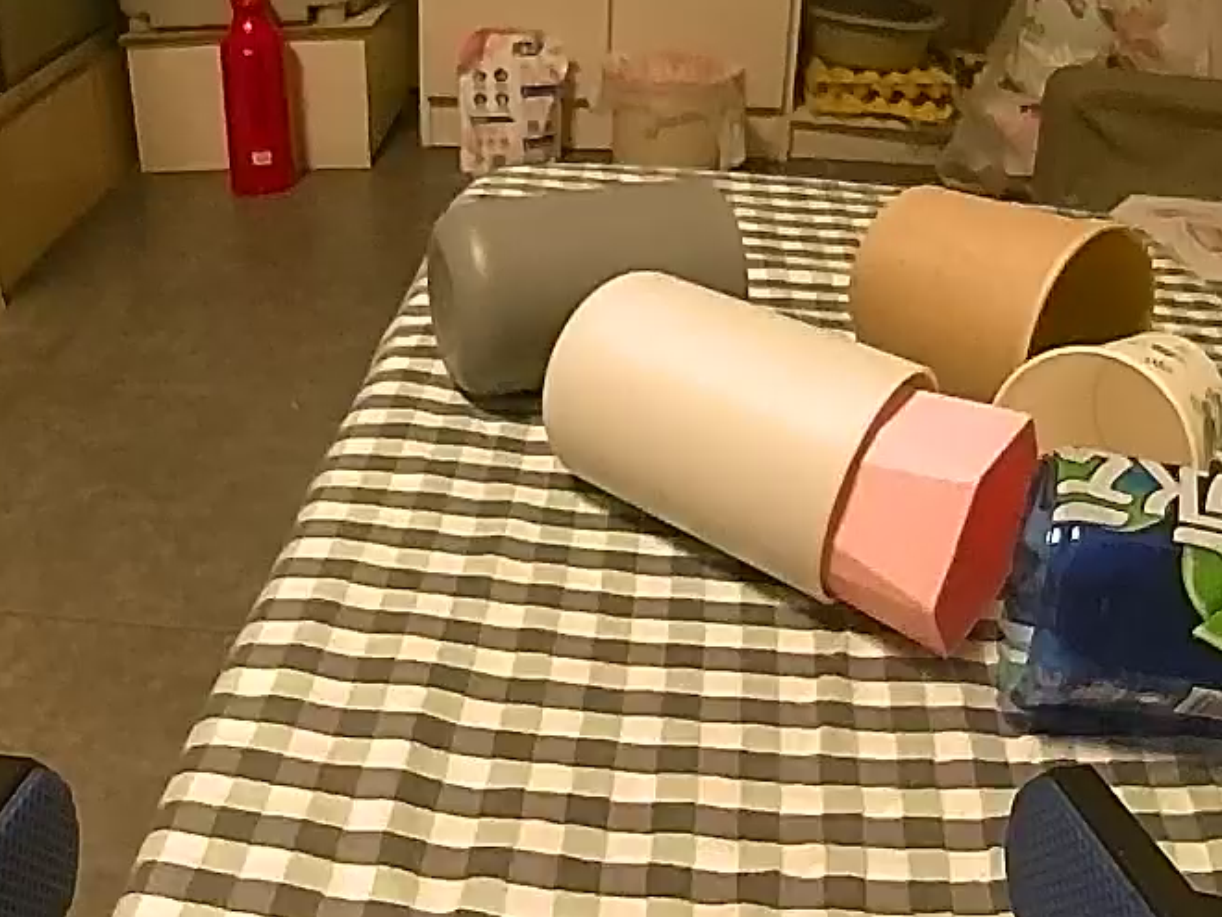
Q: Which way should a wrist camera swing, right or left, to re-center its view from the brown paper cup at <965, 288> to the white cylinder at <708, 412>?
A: Left.
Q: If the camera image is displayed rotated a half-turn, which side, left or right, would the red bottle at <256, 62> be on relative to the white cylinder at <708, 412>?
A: Right.
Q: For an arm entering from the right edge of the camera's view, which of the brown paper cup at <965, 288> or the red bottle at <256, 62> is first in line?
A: The brown paper cup.
